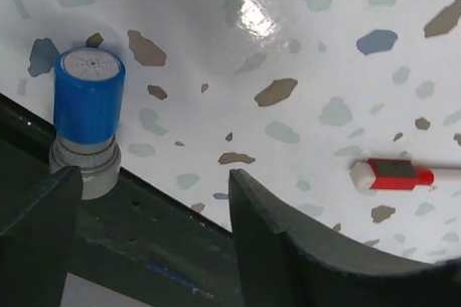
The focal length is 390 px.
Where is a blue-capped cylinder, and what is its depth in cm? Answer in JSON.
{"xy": [90, 73], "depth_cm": 14.5}
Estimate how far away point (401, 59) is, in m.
0.17
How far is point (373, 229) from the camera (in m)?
0.26
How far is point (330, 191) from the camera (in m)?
0.23
